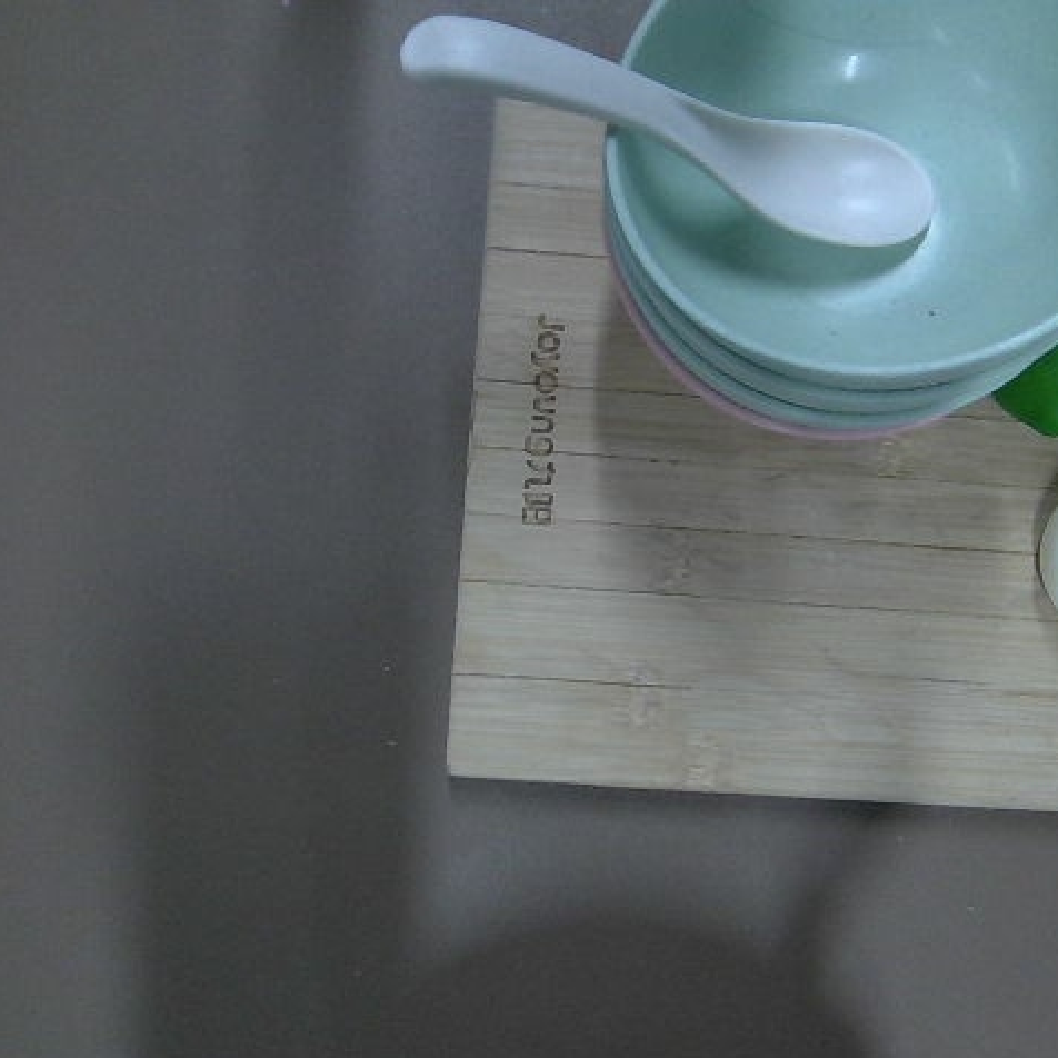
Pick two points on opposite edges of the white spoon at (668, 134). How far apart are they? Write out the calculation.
True size ≈ 15.0 cm
Endpoints: (401, 55), (932, 212)
Size in pixels = sqrt((932 - 401)^2 + (212 - 55)^2) = 554 px
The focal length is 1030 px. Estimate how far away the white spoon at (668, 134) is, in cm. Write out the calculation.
Distance = focal length * true size / size in pixels = 1030 * 15.0 / 554 = 27.9 cm
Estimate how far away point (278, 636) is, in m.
0.348
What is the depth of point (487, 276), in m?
0.347
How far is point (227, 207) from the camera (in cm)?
35.9
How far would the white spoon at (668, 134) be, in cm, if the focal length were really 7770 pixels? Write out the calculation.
Distance = focal length * true size / size in pixels = 7770 * 15.0 / 554 = 210.4 cm
